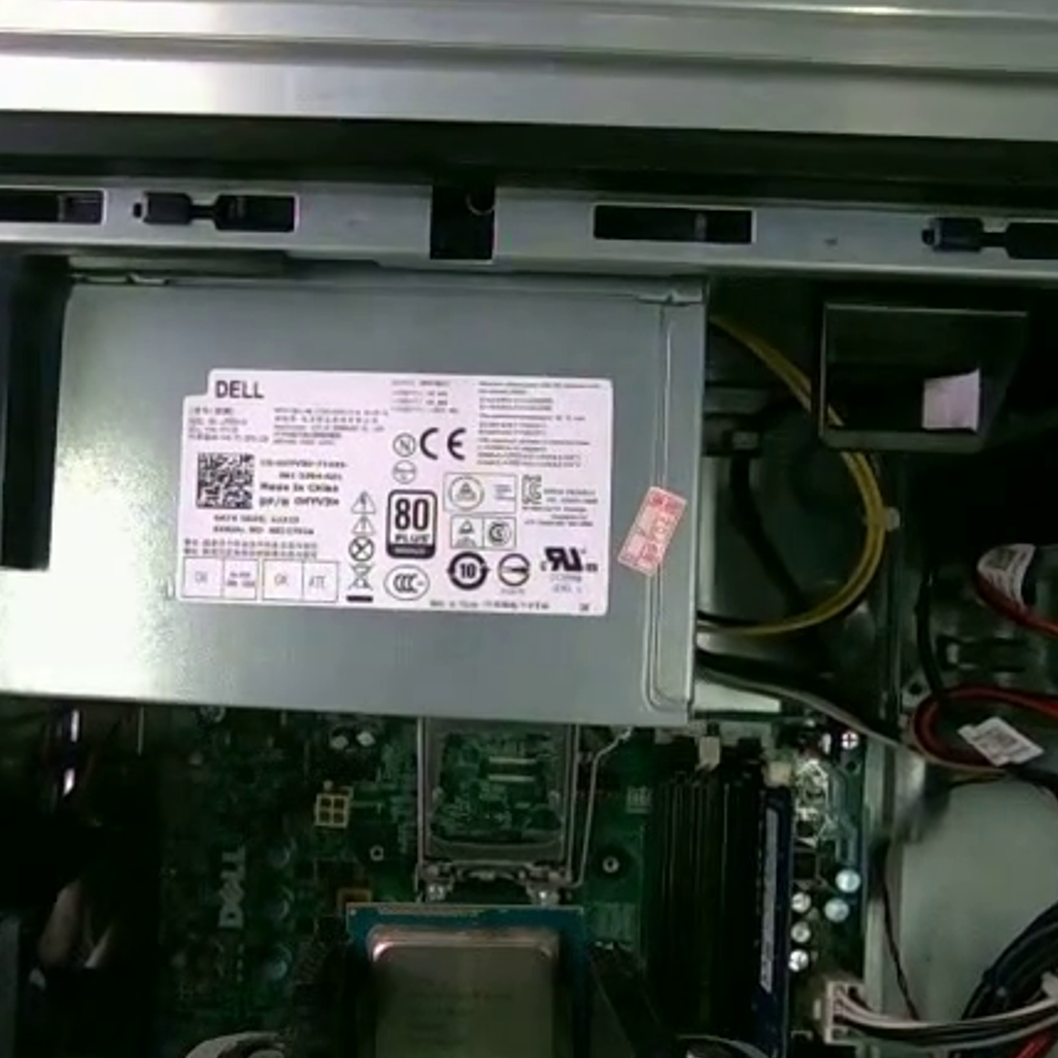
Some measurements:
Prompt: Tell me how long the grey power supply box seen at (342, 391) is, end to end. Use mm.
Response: roughly 115mm

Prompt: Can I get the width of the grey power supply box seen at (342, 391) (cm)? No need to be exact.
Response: roughly 8cm

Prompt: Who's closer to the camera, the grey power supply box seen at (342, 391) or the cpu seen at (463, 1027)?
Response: the cpu

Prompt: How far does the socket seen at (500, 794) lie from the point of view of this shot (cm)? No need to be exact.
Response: roughly 32cm

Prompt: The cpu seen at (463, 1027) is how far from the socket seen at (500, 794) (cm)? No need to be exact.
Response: roughly 16cm

